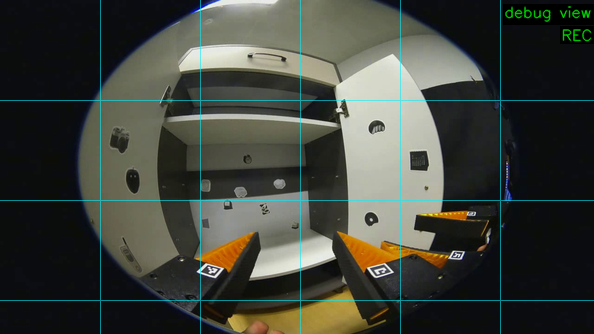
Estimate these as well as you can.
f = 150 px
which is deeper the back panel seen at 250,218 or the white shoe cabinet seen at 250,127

back panel

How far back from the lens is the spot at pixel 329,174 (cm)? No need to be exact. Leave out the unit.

49

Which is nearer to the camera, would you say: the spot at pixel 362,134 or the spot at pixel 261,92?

spot at pixel 362,134

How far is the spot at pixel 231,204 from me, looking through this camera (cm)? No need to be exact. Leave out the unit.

52

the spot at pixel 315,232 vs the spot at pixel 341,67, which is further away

spot at pixel 315,232

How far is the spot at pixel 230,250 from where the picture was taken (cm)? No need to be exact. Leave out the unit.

10

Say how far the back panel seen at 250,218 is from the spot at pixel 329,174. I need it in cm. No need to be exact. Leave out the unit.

36

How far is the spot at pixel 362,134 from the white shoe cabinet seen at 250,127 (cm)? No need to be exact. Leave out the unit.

28

